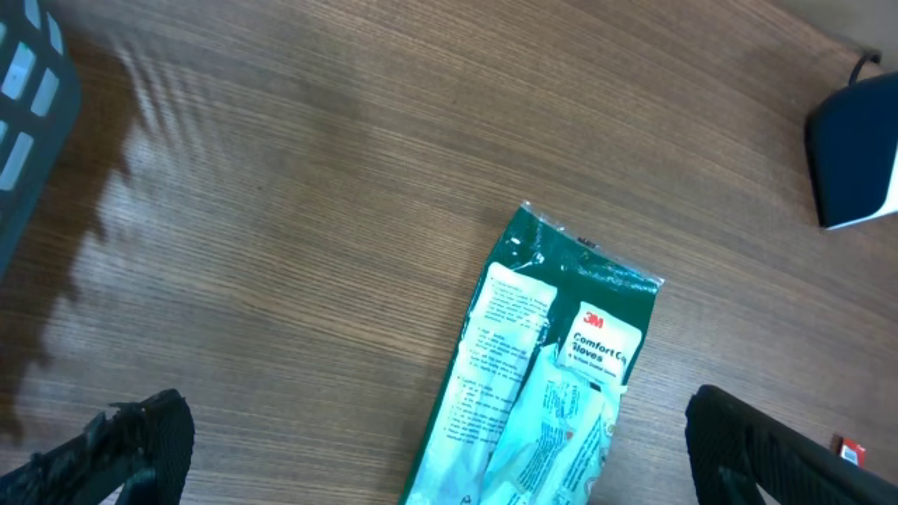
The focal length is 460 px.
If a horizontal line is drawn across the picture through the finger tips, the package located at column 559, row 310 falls above it.
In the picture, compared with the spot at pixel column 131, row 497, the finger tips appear higher.
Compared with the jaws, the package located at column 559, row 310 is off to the right.
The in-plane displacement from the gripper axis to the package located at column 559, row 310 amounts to 2.9 in to the right and 4.0 in down.
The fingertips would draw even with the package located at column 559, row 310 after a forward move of 7.6 in.
